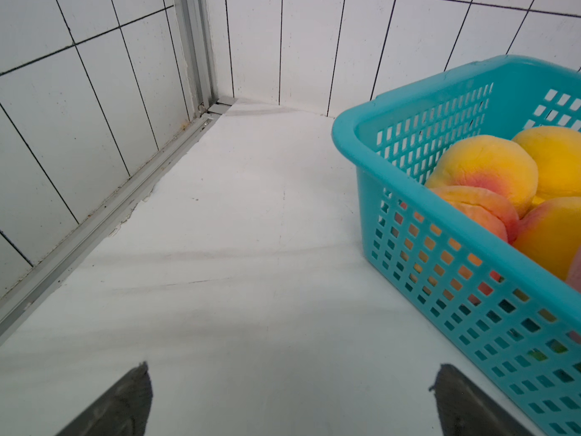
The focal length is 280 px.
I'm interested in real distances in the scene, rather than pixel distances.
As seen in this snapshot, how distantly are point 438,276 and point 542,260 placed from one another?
0.218 feet

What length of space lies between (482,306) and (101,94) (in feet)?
1.222

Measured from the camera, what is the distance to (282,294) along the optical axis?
20.6 cm

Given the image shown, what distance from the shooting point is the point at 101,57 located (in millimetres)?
287

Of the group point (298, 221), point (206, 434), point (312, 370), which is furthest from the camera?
point (298, 221)

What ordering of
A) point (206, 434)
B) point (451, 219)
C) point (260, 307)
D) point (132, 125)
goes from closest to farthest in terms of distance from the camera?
point (451, 219) → point (206, 434) → point (260, 307) → point (132, 125)

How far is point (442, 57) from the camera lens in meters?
0.345

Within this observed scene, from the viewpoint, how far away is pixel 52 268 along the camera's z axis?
239mm

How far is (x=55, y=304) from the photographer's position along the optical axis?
0.192 metres

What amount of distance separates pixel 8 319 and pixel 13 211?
3.67 inches

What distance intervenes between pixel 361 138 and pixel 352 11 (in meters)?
0.248

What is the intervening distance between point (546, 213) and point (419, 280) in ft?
0.294

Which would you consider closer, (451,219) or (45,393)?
(451,219)

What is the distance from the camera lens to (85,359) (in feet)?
0.558

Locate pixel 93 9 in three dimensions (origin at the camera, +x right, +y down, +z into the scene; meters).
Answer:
(-0.189, -0.186, 0.267)

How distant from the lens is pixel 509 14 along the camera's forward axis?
0.999ft

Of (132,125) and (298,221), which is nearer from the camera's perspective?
(298,221)

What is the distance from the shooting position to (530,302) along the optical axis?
12.0cm

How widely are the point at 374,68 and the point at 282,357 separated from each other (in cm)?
34.9

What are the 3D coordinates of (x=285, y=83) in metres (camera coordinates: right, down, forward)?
(-0.007, -0.184, 0.413)

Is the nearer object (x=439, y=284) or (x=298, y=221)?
(x=439, y=284)

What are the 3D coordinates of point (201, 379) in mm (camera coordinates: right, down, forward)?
(-53, 90, 167)

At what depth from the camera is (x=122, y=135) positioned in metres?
0.333
